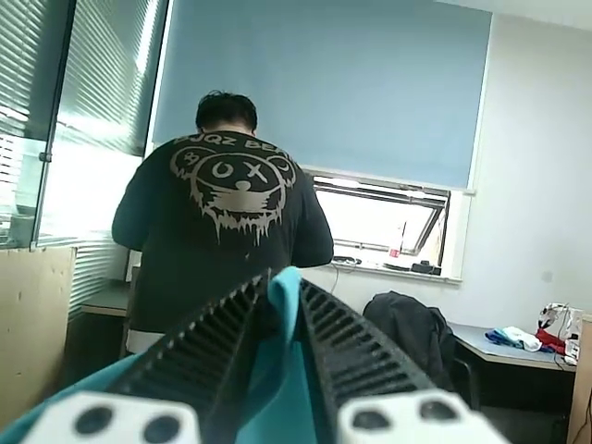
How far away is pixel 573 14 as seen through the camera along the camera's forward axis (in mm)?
2223

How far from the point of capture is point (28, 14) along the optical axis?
124.3cm

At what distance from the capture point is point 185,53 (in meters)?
2.148

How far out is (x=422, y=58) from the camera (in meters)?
2.202

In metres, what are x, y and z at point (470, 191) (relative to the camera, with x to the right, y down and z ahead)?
(0.876, -0.161, 2.216)

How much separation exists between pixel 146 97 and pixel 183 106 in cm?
17.9

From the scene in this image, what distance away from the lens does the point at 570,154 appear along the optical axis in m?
2.281

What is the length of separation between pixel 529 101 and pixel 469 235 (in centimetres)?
79.7

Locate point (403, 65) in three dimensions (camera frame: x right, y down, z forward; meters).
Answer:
(0.518, -0.825, 2.196)

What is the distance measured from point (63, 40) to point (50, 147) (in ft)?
1.206

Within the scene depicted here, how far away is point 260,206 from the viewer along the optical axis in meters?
1.044

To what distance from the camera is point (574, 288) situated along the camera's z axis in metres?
2.279

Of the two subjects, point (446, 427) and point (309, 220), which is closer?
point (446, 427)

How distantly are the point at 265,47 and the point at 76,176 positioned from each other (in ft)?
3.728

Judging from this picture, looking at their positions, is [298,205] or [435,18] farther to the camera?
[435,18]

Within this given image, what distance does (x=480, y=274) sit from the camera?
88.59 inches

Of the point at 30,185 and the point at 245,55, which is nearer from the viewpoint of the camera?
the point at 30,185
